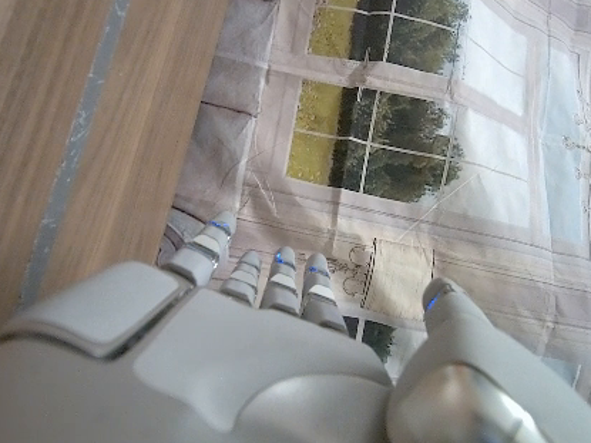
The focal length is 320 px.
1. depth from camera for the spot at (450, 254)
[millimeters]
510 millimeters
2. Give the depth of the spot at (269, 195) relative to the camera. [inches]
19.7 inches
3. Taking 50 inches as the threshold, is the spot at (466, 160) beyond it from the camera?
Nope
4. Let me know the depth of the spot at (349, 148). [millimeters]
508 millimeters
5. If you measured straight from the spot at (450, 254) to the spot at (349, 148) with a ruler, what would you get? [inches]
9.0 inches
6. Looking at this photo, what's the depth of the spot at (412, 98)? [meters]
0.509 meters
